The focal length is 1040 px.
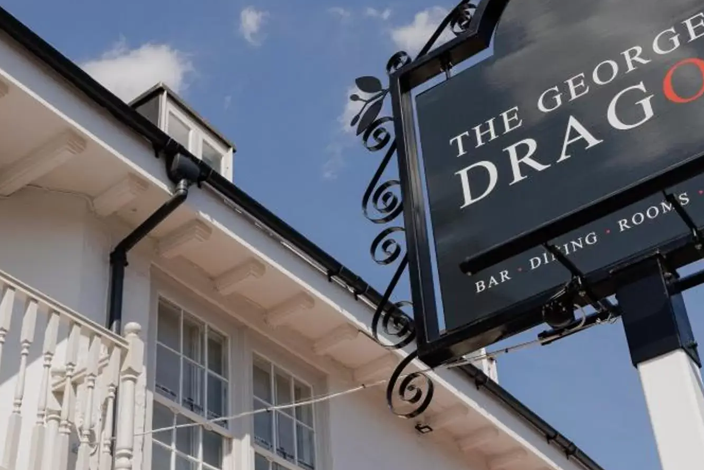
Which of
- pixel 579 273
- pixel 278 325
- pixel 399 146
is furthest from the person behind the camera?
pixel 278 325

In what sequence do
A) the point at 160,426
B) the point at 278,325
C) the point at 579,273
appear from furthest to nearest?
the point at 278,325 → the point at 160,426 → the point at 579,273

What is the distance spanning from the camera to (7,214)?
24.3ft

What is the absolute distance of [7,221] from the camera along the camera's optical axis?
738cm

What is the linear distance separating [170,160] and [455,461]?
4.93 metres

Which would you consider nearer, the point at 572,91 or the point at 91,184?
the point at 572,91

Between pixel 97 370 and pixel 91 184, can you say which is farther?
pixel 91 184

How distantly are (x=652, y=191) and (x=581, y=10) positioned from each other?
119 cm

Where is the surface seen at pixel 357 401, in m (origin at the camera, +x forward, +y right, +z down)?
(9.41, 0.05, 1.53)

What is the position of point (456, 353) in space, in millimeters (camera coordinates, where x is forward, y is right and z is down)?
(4753, 483, 547)

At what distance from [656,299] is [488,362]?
385 inches

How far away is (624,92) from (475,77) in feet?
3.06

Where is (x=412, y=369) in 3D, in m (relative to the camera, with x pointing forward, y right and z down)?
(9.33, 0.55, 1.22)

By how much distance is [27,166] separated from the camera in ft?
23.3

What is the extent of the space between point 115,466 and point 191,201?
2.42m

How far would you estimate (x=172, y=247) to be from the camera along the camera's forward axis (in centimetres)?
771

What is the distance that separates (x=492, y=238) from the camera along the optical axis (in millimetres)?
4723

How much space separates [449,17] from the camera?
569 cm

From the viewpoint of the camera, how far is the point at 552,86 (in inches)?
194

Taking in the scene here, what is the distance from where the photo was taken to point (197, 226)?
24.9ft

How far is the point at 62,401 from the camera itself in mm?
6139

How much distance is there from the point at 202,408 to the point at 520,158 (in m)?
3.74
